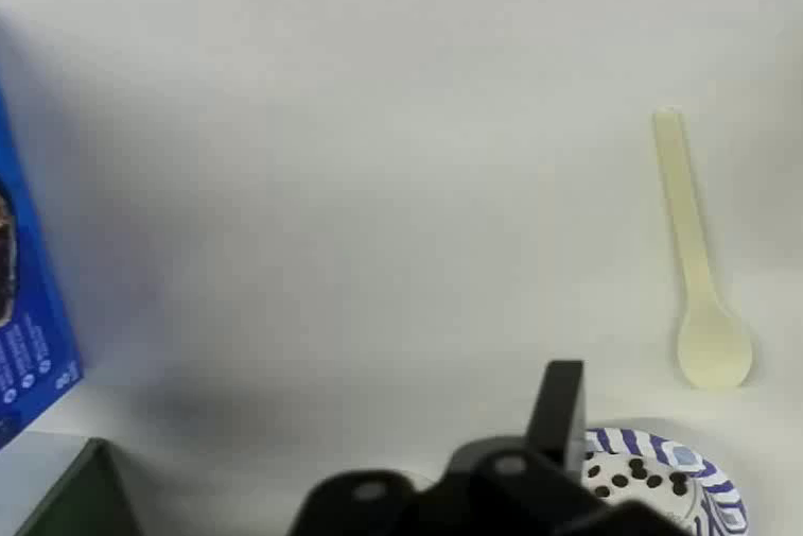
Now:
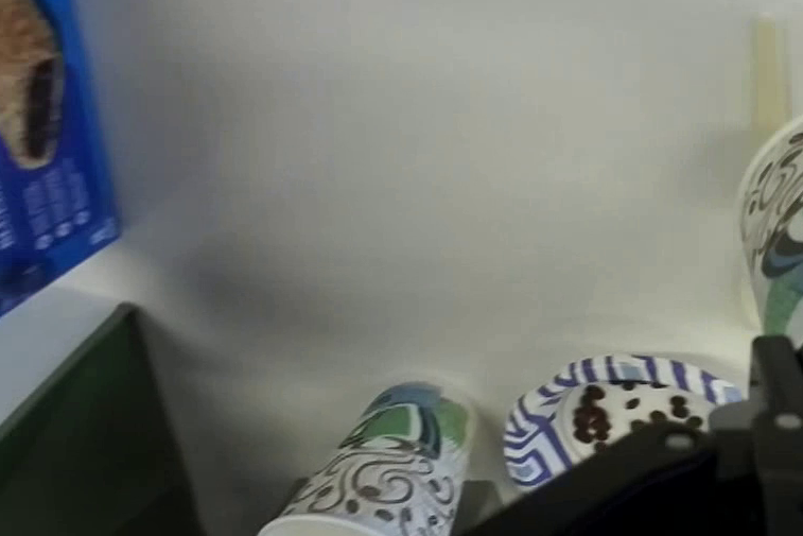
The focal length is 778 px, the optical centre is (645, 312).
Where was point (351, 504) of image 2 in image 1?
out of view
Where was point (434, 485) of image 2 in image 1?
out of view
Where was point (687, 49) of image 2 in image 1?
[595, 149]
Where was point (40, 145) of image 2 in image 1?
[0, 307]
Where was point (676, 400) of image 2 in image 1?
[632, 464]
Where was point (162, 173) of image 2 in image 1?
[120, 314]
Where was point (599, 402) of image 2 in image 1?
hidden
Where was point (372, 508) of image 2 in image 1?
out of view
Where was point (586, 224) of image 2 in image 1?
[526, 313]
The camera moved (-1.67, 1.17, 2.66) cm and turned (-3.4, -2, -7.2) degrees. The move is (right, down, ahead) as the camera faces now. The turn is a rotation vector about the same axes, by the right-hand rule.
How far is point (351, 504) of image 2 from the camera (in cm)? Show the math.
Match in image 1: out of view, so can't triangulate
Depth ≈ 35.0 cm
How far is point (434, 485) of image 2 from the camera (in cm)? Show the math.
Match in image 1: out of view, so can't triangulate
Depth ≈ 38.5 cm
